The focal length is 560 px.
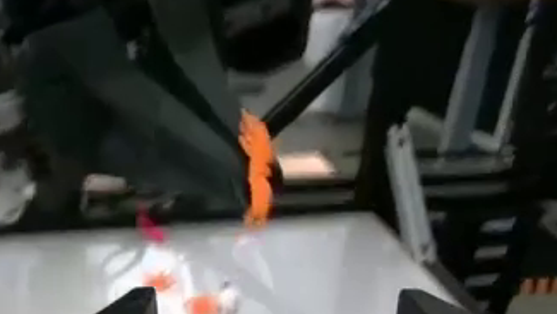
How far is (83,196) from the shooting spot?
58.8cm

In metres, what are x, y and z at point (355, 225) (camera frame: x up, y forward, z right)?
(-0.078, 0.630, 0.085)

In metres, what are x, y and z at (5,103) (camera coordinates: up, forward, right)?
(0.017, 0.176, -0.089)

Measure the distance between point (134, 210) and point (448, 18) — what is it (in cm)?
231.9

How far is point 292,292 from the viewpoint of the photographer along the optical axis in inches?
19.63

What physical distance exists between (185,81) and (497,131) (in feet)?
9.744

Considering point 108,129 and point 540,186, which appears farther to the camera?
point 540,186

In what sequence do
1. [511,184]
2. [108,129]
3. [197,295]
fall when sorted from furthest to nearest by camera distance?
[511,184]
[197,295]
[108,129]

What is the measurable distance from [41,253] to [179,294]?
0.493ft

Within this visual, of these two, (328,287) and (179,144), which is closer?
(179,144)

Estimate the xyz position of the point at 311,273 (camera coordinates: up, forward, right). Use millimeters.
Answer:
(-113, 532, 30)

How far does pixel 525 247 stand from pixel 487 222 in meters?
0.080

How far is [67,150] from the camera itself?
0.180 meters

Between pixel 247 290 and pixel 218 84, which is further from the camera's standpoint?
pixel 247 290

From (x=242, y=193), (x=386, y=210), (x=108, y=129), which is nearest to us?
(x=242, y=193)

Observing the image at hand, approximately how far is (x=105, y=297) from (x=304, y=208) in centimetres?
25.8

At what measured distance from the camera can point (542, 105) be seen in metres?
0.714

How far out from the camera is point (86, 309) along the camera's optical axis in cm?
44.8

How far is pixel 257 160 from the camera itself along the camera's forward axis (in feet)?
0.519

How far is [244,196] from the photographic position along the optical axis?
15.6cm

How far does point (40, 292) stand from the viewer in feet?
1.511

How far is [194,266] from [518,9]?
219.1 centimetres

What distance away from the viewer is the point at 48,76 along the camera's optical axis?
166 mm
